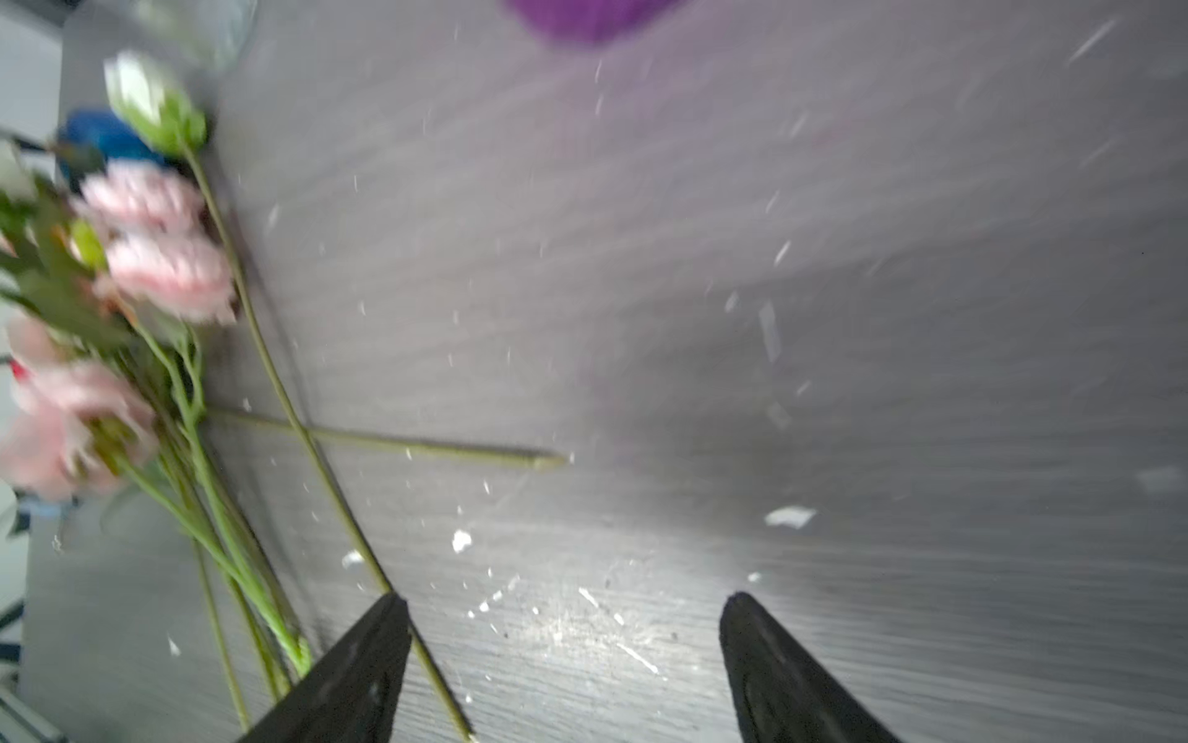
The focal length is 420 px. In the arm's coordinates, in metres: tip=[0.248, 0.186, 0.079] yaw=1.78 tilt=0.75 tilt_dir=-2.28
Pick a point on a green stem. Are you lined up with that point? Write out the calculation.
Green stem: at (521, 457)
Where the gripper would land if it went straight down: (655, 538)
Error right in the image ≈ -0.058 m
Error up in the image ≈ 0.026 m
Image right, in the arm's axes = (cos(yaw), sin(yaw)) = (cos(1.78), sin(1.78)) = (-0.208, 0.978)
Image up, in the arm's axes = (-sin(yaw), cos(yaw)) = (-0.978, -0.208)
Move = error right × image right + error up × image up = -0.058 × (-0.208, 0.978) + 0.026 × (-0.978, -0.208) = (-0.013, -0.062) m
Target = tip + move = (0.248, 0.186) + (-0.013, -0.062) = (0.235, 0.124) m
Distance to move = √((-0.013)² + (-0.062)²) = 0.063 m
Lined up (within 0.02 m)? 0.063 ≥ 0.02, so no
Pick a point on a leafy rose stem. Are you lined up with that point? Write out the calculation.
Leafy rose stem: at (187, 150)
Where the gripper would land if it went straight down: (655, 538)
Error right in the image ≈ -0.334 m
Error up in the image ≈ 0.227 m
Image right, in the arm's axes = (cos(yaw), sin(yaw)) = (cos(1.78), sin(1.78)) = (-0.208, 0.978)
Image up, in the arm's axes = (-sin(yaw), cos(yaw)) = (-0.978, -0.208)
Move = error right × image right + error up × image up = -0.334 × (-0.208, 0.978) + 0.227 × (-0.978, -0.208) = (-0.153, -0.374) m
Target = tip + move = (0.248, 0.186) + (-0.153, -0.374) = (0.095, -0.188) m
Distance to move = √((-0.153)² + (-0.374)²) = 0.404 m
Lined up (within 0.02 m)? 0.404 ≥ 0.02, so no
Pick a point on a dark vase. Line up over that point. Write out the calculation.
Dark vase: at (571, 29)
Where the gripper would land if it went straight down: (655, 538)
Error right in the image ≈ -0.031 m
Error up in the image ≈ 0.204 m
Image right, in the arm's axes = (cos(yaw), sin(yaw)) = (cos(1.78), sin(1.78)) = (-0.208, 0.978)
Image up, in the arm's axes = (-sin(yaw), cos(yaw)) = (-0.978, -0.208)
Move = error right × image right + error up × image up = -0.031 × (-0.208, 0.978) + 0.204 × (-0.978, -0.208) = (-0.193, -0.073) m
Target = tip + move = (0.248, 0.186) + (-0.193, -0.073) = (0.055, 0.113) m
Distance to move = √((-0.193)² + (-0.073)²) = 0.206 m
Lined up already (within 0.02 m)? 0.206 ≥ 0.02, so no
